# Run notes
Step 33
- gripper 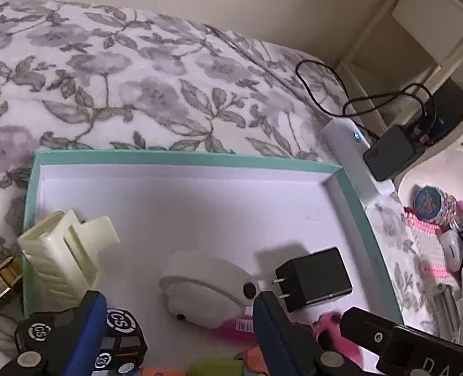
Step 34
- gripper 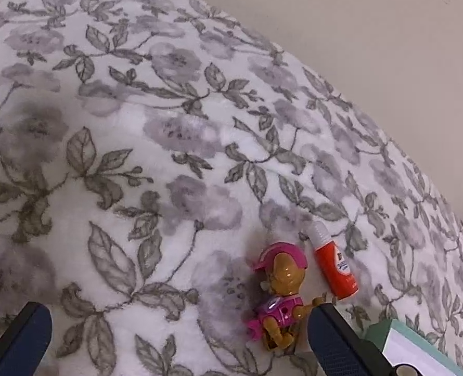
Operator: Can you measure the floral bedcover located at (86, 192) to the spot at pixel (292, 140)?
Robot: roughly 0.231 m
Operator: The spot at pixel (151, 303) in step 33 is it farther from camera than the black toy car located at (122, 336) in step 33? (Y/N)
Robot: Y
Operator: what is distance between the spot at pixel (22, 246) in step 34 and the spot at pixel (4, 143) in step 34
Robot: roughly 0.093 m
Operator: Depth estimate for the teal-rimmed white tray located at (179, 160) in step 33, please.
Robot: roughly 0.248 m
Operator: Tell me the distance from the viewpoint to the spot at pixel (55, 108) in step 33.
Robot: roughly 0.251 m
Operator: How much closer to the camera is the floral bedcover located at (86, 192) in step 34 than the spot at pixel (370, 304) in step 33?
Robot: 0.057 m
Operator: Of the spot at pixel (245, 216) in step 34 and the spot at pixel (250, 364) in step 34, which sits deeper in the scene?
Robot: the spot at pixel (245, 216) in step 34
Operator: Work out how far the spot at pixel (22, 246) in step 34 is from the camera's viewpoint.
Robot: roughly 0.183 m
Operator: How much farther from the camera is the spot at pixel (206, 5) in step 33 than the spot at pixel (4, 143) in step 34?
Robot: 0.250 m
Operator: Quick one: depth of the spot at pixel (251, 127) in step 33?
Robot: roughly 0.351 m
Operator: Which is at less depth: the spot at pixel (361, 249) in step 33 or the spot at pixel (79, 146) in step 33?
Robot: the spot at pixel (79, 146) in step 33
